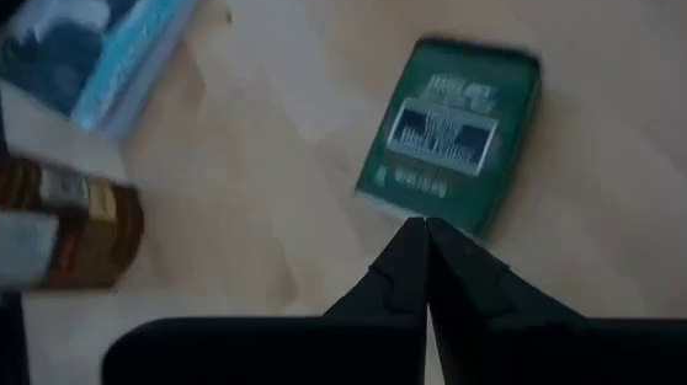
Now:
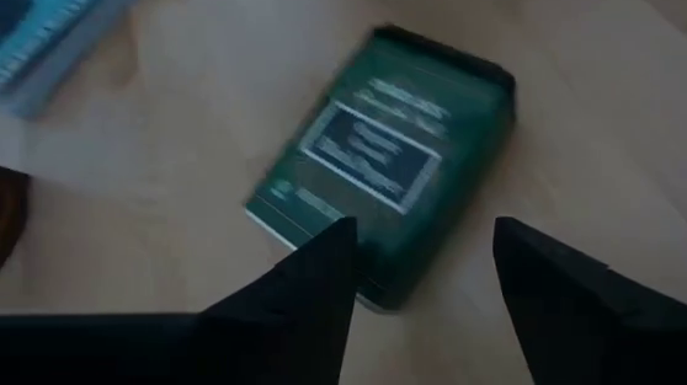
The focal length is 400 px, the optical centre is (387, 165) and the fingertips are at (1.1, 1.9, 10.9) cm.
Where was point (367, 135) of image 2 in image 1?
[435, 121]
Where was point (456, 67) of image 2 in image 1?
[489, 57]
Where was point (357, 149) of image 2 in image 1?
[430, 133]
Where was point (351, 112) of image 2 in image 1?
[419, 105]
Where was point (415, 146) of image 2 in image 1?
[474, 122]
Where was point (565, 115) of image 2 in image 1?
[575, 81]
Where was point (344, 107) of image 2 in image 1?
[414, 102]
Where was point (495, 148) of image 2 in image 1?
[528, 114]
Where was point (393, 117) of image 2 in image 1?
[452, 102]
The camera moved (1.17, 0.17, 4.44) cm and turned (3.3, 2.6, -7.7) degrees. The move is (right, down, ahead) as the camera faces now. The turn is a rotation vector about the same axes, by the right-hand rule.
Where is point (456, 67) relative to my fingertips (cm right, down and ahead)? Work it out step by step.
Match in image 1: (489, 57)
Lens distortion: small
Corrected for the turn = (489, 57) rotated by (-3.3, -2.6, 7.7) degrees = (480, 95)
Disparity in y = 95 - 67 = 28 px
Pixels from centre = 95 - 165 = -70 px
Depth = (focal length × move down - pixels from centre × move ahead) / disparity = (400 × 0.17 - (-70) × 4.44) / 28 = (68 - (-310.8)) / 28 = 378.8 / 28 = 13.5 cm
Right of the camera = (x - centre x) × depth / focal length = (456 - 387) × 13.5 / 400 = 2.3 cm
Down from the camera = (y - centre y) × depth / focal length = (67 - 165) × 13.5 / 400 = -3.3 cm
From the fingertips = (right, down, depth) - fingertips = (2.3, -3.3, 13.5) - (1.1, 1.9, 10.9) = (1.2, -5.2, 2.6) cm
Between the fingers? no
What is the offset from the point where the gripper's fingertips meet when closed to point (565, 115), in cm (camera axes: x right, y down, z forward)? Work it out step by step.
Match in image 1: (575, 81)
Lens distortion: small
Corrected for the turn = (575, 81) rotated by (-3.3, -2.6, 7.7) degrees = (560, 130)
Disparity in y = 130 - 115 = 15 px
Pixels from centre = 130 - 165 = -35 px
Depth = (focal length × move down - pixels from centre × move ahead) / disparity = (400 × 0.17 - (-35) × 4.44) / 15 = (68 - (-155.4)) / 15 = 223.4 / 15 = 14.9 cm
Right of the camera = (x - centre x) × depth / focal length = (565 - 387) × 14.9 / 400 = 6.6 cm
Down from the camera = (y - centre y) × depth / focal length = (115 - 165) × 14.9 / 400 = -1.9 cm
From the fingertips = (right, down, depth) - fingertips = (6.6, -1.9, 14.9) - (1.1, 1.9, 10.9) = (5.5, -3.8, 4.0) cm
Between the fingers? no
